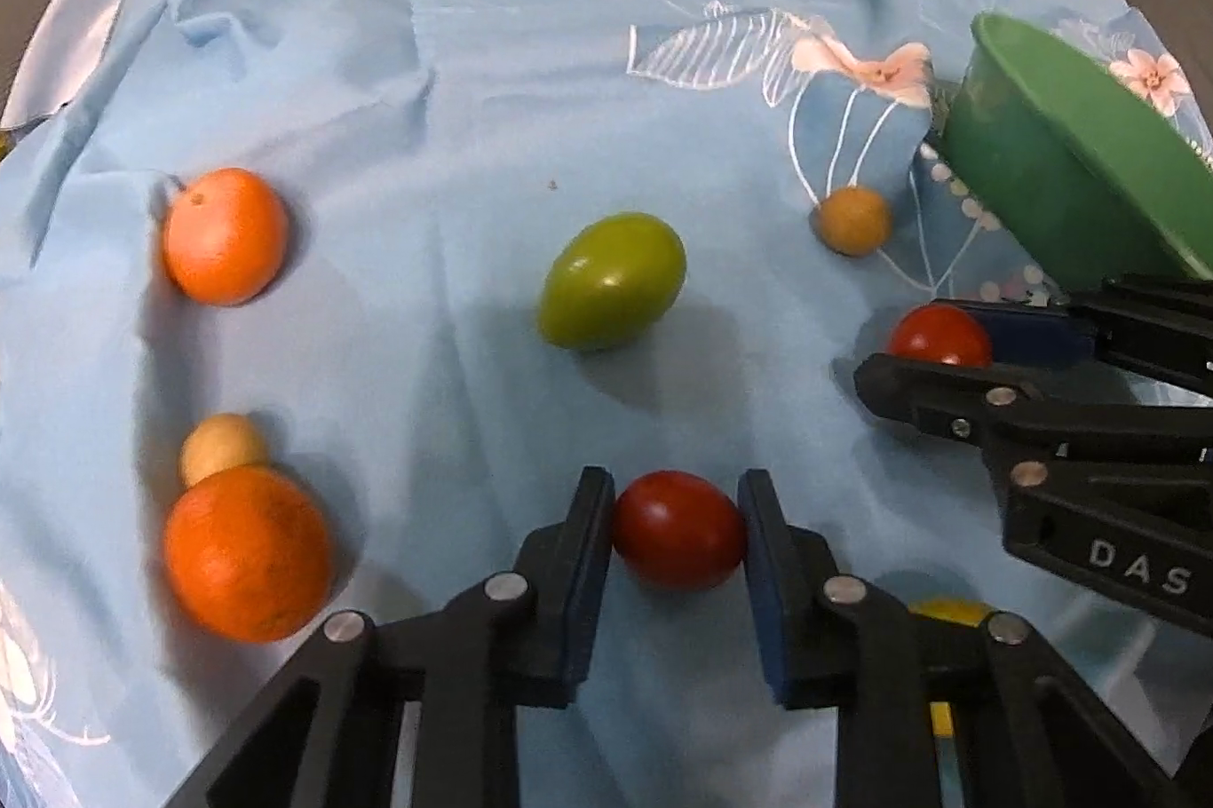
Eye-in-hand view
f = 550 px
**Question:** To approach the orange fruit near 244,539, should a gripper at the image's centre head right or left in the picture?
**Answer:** left

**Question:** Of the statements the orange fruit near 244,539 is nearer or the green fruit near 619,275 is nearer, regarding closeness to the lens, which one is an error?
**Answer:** the green fruit is nearer

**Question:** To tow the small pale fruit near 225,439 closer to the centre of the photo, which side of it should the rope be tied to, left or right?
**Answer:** right

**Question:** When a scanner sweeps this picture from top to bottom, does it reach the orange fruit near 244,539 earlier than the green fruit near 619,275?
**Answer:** no

